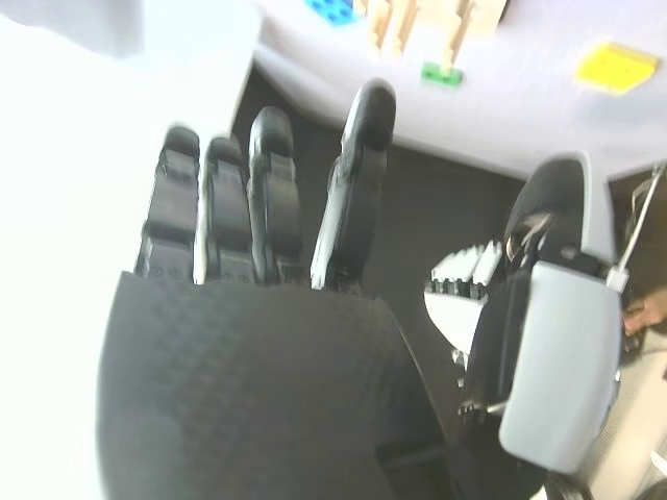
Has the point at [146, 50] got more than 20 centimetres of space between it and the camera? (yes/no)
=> yes
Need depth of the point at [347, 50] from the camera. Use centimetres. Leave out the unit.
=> 42.4
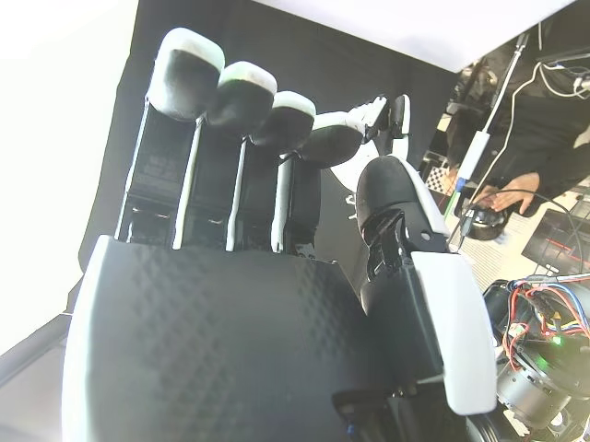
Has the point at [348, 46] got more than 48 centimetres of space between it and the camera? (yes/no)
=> yes
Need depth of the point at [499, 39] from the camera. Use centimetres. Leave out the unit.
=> 49.0
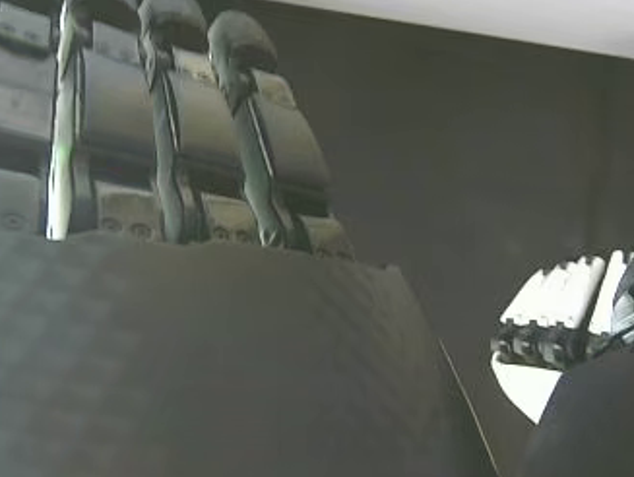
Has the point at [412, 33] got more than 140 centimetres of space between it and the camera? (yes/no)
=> no
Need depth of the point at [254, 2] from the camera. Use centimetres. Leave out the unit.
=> 73.8
